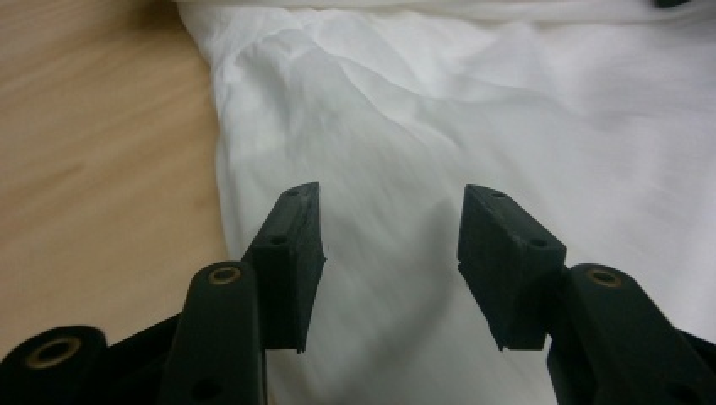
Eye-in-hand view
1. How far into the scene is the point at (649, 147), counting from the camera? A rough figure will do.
~6 in
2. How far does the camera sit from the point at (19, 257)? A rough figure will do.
~6 in
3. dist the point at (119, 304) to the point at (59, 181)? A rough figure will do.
~3 in
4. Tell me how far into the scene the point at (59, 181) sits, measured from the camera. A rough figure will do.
~6 in
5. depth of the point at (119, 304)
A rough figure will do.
~5 in
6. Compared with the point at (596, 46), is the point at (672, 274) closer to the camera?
Yes
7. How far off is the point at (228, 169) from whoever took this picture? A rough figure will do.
~6 in
